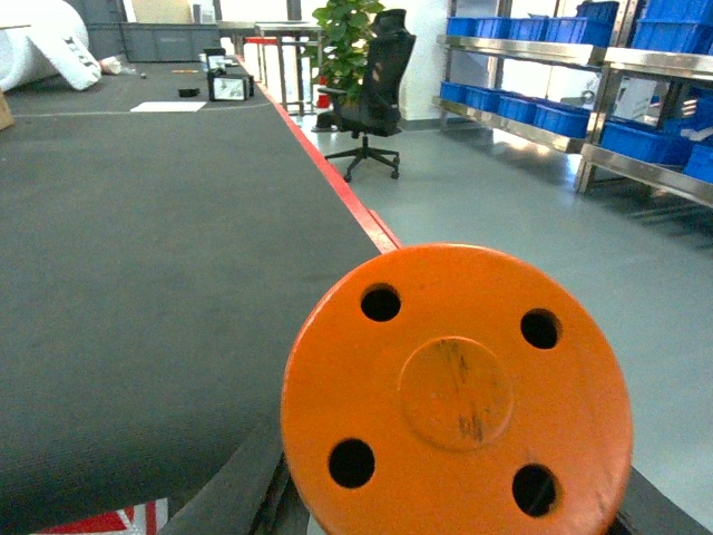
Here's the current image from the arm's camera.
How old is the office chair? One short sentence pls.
I can't tell its age from a photo.
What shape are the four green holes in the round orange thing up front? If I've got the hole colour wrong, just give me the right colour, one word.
Black
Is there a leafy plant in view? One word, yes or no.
Yes
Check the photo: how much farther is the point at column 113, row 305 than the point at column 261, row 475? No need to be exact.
43 centimetres
